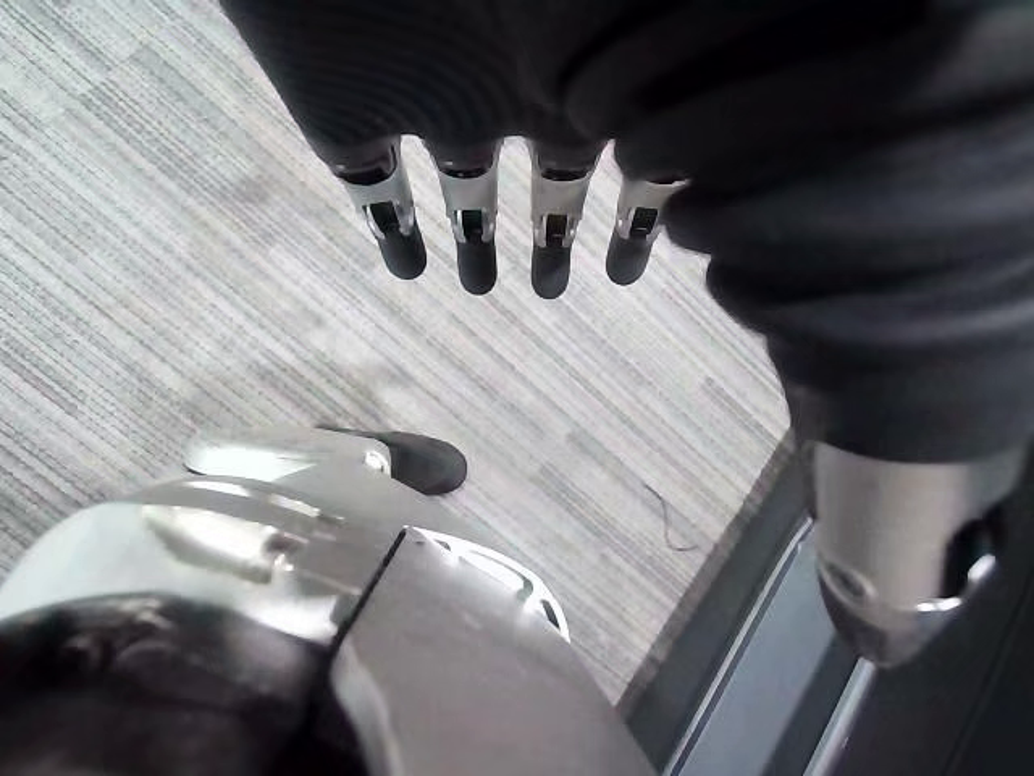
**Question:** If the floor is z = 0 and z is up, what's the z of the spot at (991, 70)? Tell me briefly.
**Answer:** The spot at (991, 70) is 55.8cm above the floor.

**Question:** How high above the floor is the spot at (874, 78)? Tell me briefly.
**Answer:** Relative to the floor, the height of the spot at (874, 78) is 55.3cm.

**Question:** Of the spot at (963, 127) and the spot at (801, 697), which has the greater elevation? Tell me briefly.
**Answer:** The one that's higher is the spot at (963, 127).

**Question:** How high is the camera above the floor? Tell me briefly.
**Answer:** The camera is 58.5cm above the floor.

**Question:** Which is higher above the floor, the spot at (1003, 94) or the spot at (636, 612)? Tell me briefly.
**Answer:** The one that's higher is the spot at (1003, 94).

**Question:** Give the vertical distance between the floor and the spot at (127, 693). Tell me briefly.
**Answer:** Relative to the floor, the height of the spot at (127, 693) is 47.1cm.

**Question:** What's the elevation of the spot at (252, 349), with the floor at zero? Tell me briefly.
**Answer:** The spot at (252, 349) is 0.0cm above the floor.

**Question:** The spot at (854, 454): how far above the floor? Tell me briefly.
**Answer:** Measured up from the floor, the spot at (854, 454) is at 52.7cm.

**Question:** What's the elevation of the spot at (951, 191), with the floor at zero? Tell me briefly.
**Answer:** The spot at (951, 191) is 55.1cm above the floor.

